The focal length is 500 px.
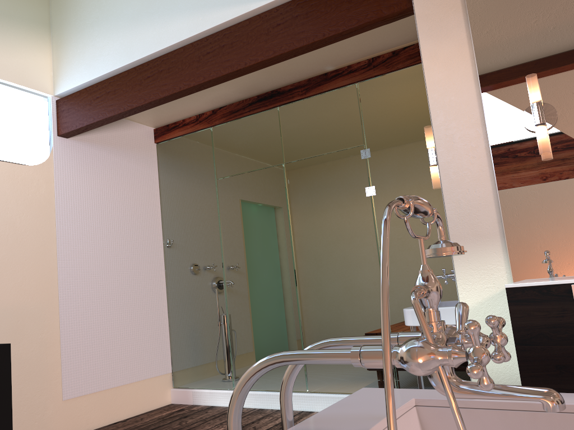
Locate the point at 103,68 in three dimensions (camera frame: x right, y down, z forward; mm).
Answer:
(-1313, -1194, 3552)

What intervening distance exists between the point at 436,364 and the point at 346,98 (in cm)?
332

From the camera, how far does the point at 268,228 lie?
13.0ft

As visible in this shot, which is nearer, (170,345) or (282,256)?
(282,256)

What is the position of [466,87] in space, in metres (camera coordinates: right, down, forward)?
(0.81, -0.67, 2.24)

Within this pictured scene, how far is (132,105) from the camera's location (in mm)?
3378

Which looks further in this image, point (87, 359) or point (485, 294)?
point (87, 359)

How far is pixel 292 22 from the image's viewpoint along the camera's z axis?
278 centimetres

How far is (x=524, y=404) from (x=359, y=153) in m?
2.85

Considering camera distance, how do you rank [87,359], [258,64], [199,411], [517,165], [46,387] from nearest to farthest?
1. [517,165]
2. [258,64]
3. [46,387]
4. [87,359]
5. [199,411]

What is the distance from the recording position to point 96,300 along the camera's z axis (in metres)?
3.84

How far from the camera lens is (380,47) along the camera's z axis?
11.5 feet

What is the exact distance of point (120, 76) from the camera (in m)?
3.47

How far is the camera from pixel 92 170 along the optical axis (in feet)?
13.1

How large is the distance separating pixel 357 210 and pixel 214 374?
1850 mm

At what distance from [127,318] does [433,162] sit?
9.10 ft

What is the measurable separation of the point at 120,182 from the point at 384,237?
156 inches

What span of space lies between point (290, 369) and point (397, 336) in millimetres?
216

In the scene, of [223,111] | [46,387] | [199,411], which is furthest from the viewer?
[223,111]

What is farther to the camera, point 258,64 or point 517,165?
point 258,64

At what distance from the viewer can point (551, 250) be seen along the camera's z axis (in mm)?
1992

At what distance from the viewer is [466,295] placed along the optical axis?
2.16 meters

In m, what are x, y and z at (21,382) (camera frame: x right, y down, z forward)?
(-1.75, 0.97, 3.27)
